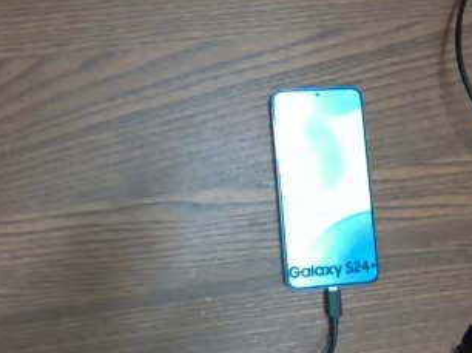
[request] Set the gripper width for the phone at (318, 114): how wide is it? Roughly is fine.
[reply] About 7 cm
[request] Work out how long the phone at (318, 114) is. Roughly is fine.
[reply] About 16 cm
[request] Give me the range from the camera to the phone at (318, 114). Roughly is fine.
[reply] About 40 cm
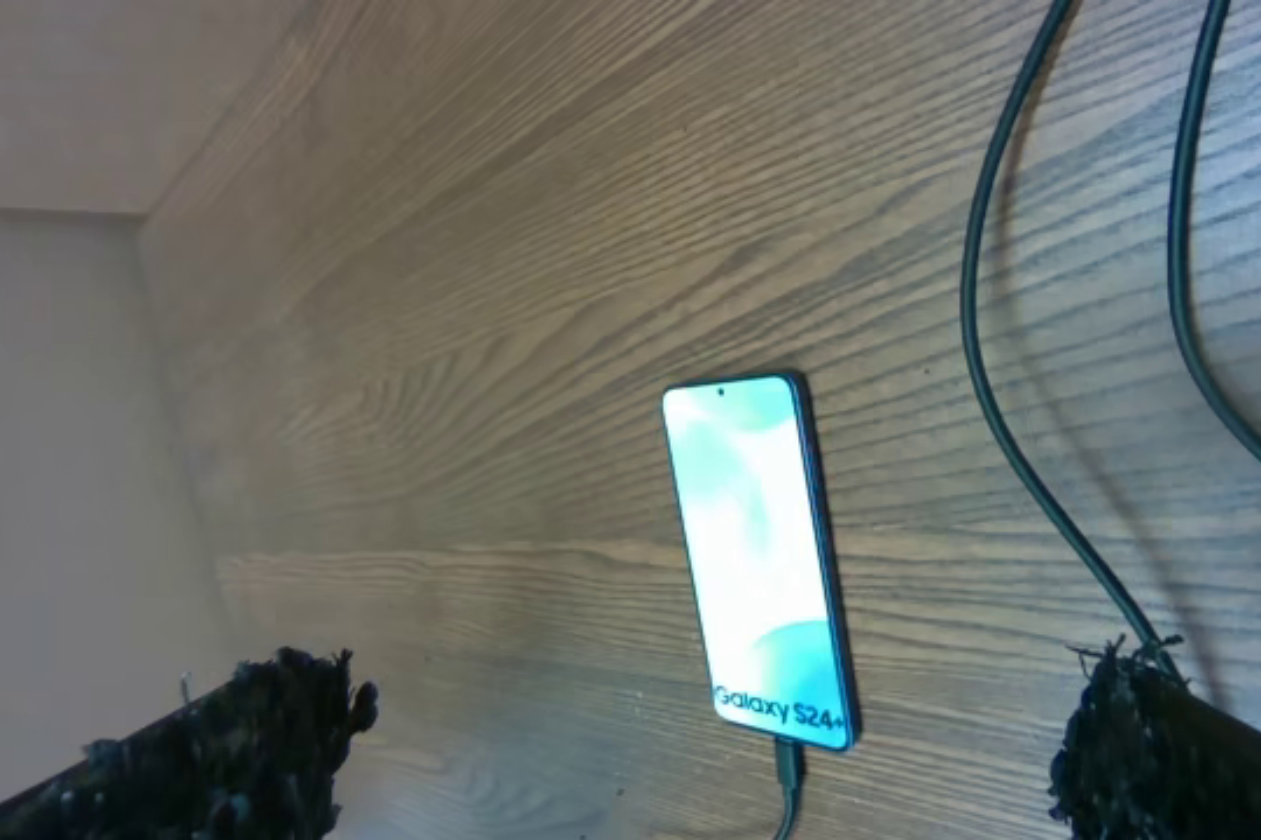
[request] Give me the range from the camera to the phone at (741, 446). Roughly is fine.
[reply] About 32 cm
